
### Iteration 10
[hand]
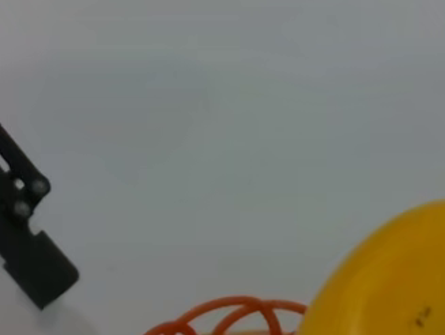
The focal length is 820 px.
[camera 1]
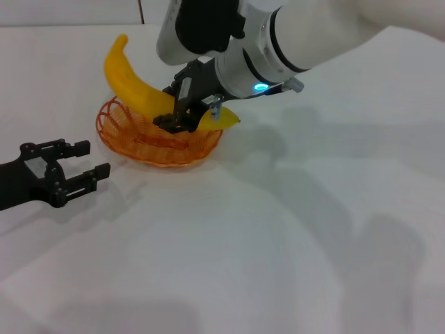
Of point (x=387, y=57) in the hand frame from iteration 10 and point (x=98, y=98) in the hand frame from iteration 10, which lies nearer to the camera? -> Point (x=98, y=98) in the hand frame from iteration 10

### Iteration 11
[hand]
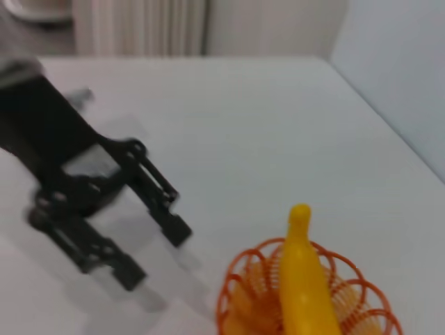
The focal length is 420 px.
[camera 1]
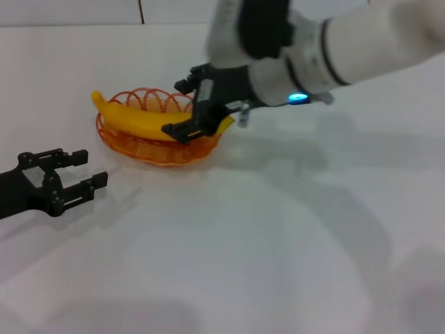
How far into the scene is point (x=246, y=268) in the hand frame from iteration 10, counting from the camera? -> 0.344 metres
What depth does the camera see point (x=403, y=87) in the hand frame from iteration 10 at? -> 0.454 metres
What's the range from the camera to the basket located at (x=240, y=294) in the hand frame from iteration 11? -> 0.299 metres
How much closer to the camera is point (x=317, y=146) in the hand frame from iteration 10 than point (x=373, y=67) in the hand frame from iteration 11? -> 0.167 metres
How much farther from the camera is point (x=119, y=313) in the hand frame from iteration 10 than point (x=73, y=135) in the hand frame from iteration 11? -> 0.055 metres
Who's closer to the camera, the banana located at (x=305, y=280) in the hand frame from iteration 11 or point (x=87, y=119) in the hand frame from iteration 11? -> The banana located at (x=305, y=280) in the hand frame from iteration 11
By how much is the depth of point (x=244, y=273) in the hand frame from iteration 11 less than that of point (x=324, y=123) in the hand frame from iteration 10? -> 0.116 metres
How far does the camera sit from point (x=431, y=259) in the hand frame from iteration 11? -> 0.385 metres
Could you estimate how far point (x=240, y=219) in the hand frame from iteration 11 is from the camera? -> 0.387 metres
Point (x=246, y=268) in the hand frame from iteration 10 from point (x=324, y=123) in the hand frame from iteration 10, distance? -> 0.107 metres
